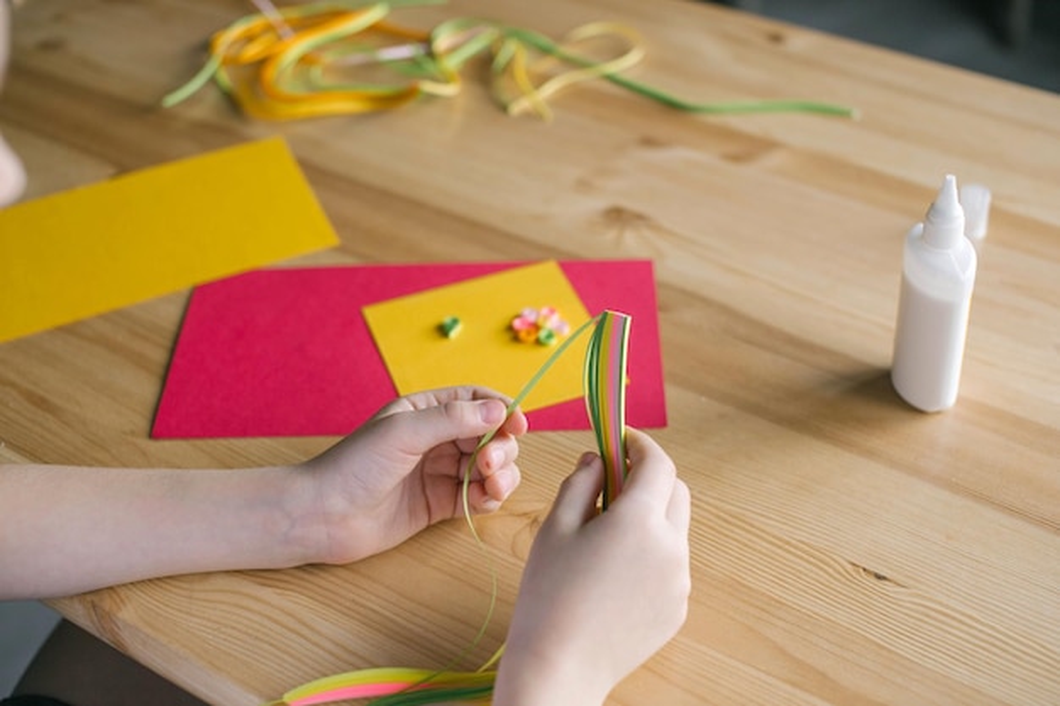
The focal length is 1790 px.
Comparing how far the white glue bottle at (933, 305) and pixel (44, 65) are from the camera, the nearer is the white glue bottle at (933, 305).
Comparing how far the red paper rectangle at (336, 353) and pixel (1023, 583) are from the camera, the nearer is pixel (1023, 583).
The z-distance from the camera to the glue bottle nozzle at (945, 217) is 38.6 inches.
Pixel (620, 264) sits 46.1 inches from the camera.
